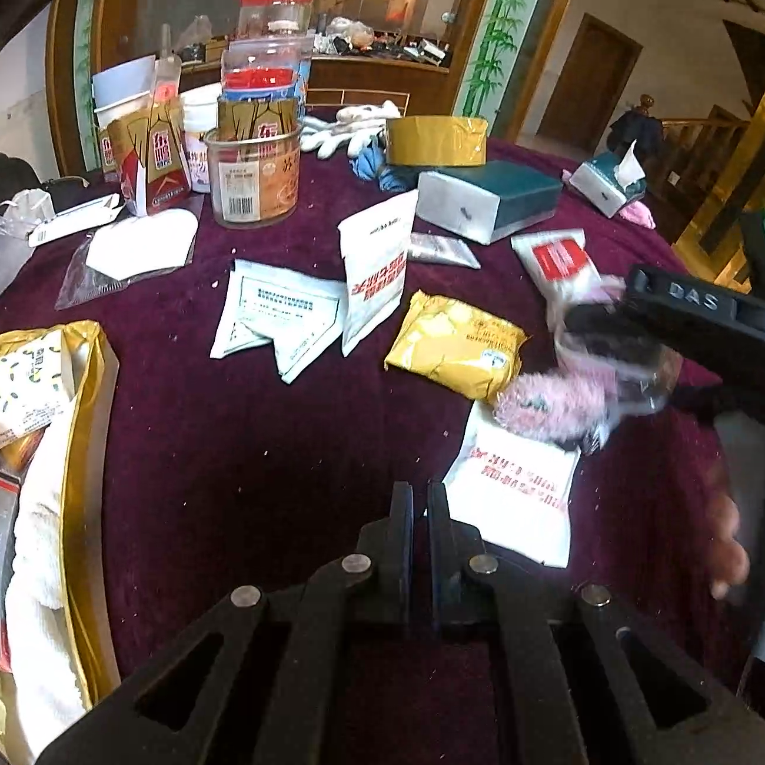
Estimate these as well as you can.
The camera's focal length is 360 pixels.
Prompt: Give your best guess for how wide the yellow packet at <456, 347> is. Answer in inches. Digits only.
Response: 2.9

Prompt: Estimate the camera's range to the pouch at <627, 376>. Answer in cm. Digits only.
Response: 17.1

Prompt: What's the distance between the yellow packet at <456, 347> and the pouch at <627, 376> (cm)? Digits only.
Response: 9.6

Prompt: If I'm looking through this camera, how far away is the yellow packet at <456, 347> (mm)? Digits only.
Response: 198

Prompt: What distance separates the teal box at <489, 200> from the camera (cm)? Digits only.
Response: 26.1

